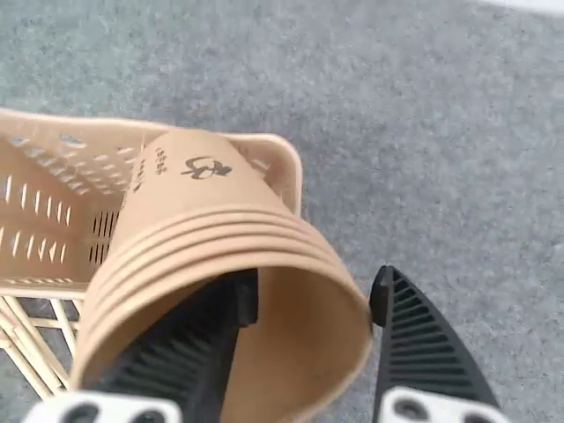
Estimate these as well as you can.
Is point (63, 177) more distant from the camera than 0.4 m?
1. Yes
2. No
2. No
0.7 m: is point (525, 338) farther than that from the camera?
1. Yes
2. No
2. No
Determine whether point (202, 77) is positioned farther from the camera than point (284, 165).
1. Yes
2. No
1. Yes
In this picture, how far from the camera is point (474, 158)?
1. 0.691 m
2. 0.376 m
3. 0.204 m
2. 0.376 m
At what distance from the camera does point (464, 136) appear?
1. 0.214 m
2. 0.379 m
2. 0.379 m
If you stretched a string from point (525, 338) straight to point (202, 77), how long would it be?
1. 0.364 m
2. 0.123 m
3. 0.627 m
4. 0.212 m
1. 0.364 m
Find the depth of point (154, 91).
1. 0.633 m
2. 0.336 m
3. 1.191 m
2. 0.336 m
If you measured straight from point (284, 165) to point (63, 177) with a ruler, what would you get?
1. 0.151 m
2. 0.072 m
1. 0.151 m
